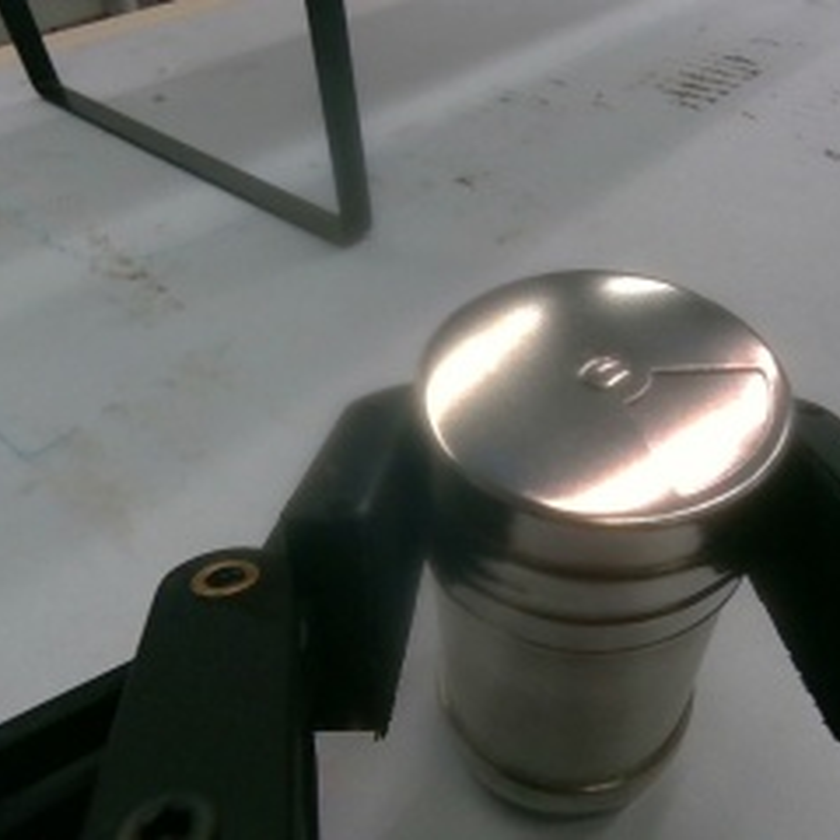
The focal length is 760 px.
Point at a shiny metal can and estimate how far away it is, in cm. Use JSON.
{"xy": [607, 393], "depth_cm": 8.1}
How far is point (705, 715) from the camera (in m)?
0.14
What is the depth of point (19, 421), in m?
0.19
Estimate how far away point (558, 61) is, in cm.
36.5
